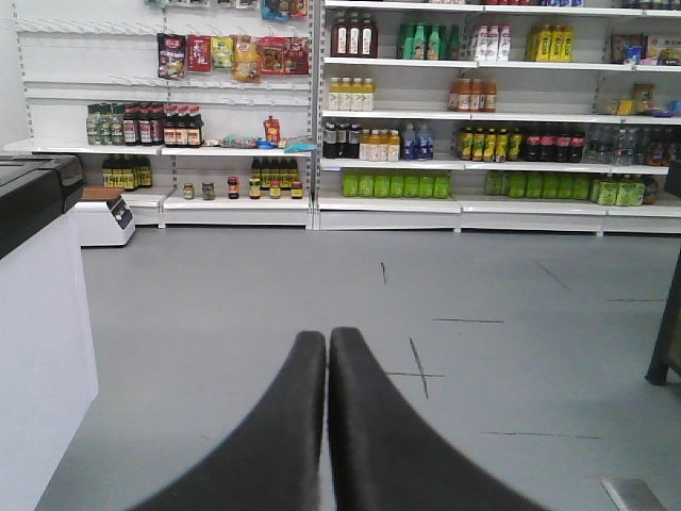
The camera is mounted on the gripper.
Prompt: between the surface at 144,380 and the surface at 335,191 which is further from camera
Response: The farther one is the surface at 335,191.

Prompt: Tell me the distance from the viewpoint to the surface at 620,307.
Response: The surface at 620,307 sits about 2.32 m away.

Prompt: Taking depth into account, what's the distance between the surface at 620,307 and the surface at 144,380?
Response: 1.97 m

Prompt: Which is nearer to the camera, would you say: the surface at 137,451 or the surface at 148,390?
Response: Should be the surface at 137,451.

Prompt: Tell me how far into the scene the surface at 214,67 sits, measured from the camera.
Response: 3.23 m or so.

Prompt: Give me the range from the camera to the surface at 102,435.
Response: 1.46 m.

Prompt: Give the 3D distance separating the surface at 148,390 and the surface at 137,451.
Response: About 0.27 m.

